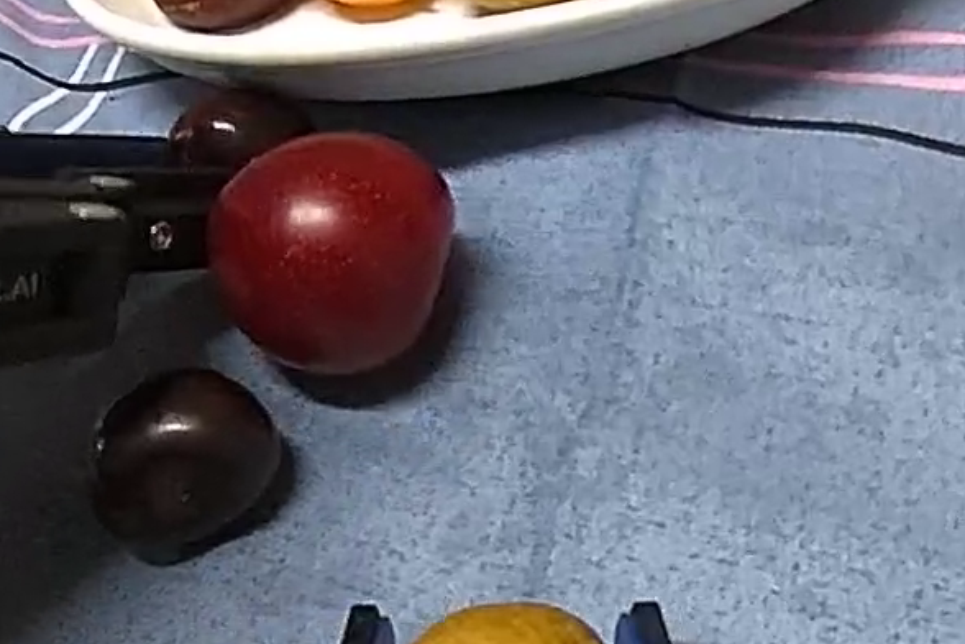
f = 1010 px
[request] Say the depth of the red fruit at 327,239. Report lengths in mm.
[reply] About 150 mm
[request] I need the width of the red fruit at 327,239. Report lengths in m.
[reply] About 0.038 m
